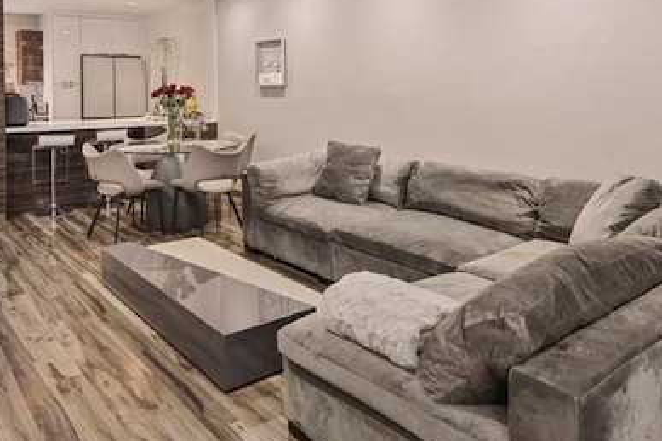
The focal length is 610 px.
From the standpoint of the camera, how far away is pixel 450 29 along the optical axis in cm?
478

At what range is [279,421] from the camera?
261 centimetres

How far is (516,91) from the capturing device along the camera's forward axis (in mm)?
4406

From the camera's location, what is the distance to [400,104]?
5.29 metres

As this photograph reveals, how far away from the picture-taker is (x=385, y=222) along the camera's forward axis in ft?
14.0

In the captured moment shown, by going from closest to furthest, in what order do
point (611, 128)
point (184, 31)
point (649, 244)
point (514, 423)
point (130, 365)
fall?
point (514, 423)
point (649, 244)
point (130, 365)
point (611, 128)
point (184, 31)

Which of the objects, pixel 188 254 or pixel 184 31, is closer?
pixel 188 254

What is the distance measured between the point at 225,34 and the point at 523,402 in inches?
268

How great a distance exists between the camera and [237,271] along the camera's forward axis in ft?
14.9

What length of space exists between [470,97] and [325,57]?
1.83m

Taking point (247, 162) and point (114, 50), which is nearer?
point (247, 162)

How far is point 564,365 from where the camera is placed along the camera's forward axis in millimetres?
1571

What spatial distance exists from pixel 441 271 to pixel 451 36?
2.11 meters

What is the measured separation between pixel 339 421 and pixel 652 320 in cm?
104

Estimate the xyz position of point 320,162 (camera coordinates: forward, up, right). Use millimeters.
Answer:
(5358, 513, -96)

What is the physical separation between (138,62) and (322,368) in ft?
29.2

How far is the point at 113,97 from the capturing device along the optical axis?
9.70m

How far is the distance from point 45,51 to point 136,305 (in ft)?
23.4

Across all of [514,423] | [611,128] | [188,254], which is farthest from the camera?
[188,254]

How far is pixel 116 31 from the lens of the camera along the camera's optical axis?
959 cm

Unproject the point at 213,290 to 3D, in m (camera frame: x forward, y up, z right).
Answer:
(3.48, -0.40, -0.67)

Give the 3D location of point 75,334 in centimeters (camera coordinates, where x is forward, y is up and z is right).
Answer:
(342, -65, -145)

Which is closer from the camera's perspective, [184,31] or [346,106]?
[346,106]
